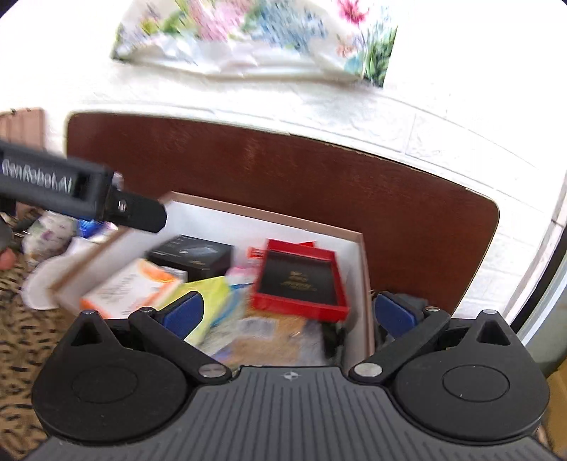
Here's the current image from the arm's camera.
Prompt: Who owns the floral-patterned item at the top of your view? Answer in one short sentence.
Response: I can't tell who owns it from the photo.

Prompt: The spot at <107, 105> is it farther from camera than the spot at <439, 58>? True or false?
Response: True

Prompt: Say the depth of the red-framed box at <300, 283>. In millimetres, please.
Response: 313 mm

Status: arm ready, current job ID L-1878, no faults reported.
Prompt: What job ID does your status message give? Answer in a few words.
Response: Job ID L-1878

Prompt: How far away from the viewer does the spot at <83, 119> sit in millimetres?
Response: 379 mm

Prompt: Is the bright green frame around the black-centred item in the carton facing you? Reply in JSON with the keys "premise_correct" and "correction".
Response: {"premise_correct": false, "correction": "The frame around the black-centred item is red, not green."}

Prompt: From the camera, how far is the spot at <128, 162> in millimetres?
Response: 397 mm

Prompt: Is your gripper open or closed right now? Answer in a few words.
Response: It is open.

